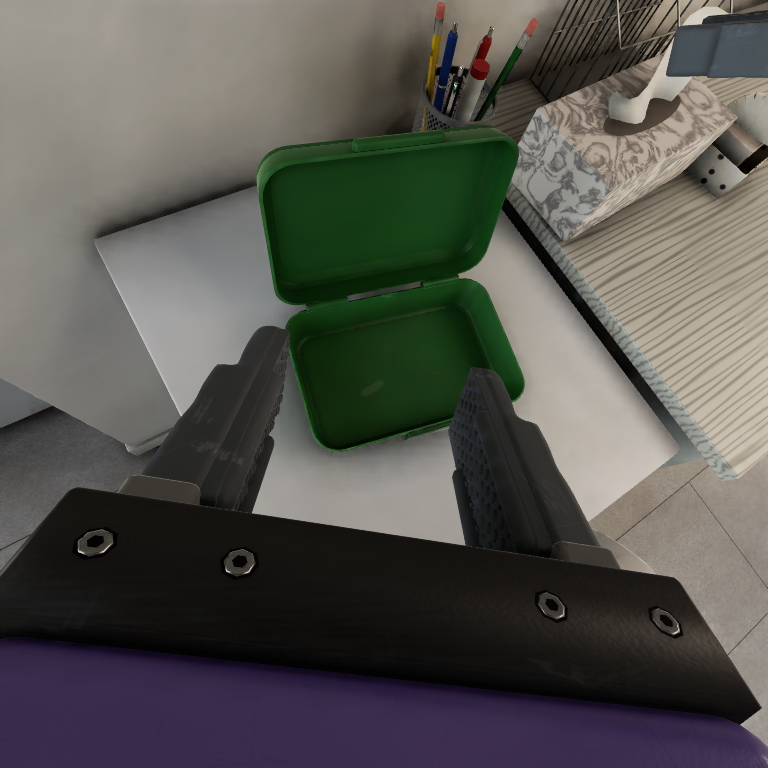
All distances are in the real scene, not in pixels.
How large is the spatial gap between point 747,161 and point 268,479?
736 millimetres

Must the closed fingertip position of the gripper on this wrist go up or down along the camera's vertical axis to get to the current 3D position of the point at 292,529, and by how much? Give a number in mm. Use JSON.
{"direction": "down", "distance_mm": 21}

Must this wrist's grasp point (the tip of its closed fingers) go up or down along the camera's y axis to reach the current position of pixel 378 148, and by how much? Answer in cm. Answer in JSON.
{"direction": "up", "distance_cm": 16.6}

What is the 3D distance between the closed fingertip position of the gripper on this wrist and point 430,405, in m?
0.30

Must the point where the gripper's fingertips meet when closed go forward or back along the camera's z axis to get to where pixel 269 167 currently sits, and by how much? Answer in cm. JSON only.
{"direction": "forward", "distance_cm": 14.5}

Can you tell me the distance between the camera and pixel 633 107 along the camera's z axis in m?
0.46

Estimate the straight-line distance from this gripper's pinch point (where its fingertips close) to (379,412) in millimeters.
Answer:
282

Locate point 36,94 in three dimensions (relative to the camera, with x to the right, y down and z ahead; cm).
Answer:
(-25.2, -21.0, 32.3)

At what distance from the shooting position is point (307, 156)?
0.991 feet

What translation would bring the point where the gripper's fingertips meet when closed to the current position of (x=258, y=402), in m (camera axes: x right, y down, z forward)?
(-0.027, 0.005, -0.048)

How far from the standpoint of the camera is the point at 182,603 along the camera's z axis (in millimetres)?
52

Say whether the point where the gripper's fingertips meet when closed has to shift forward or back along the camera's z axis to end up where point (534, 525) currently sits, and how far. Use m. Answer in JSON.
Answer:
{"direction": "back", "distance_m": 0.063}

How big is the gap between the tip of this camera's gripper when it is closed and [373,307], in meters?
0.30

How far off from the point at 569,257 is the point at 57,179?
0.51 m

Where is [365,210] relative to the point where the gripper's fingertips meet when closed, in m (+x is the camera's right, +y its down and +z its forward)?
(-0.013, -0.149, 0.229)

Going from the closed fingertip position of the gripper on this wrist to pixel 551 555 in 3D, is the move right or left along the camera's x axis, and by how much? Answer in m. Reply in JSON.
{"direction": "right", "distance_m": 0.036}

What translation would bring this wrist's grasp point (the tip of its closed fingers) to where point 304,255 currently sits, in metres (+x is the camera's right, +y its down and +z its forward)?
(-0.068, -0.115, 0.246)

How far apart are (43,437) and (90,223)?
2.650 feet

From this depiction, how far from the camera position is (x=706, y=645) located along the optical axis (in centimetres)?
6.3

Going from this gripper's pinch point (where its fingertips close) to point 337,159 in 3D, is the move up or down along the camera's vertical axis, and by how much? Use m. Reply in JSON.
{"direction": "up", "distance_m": 0.170}
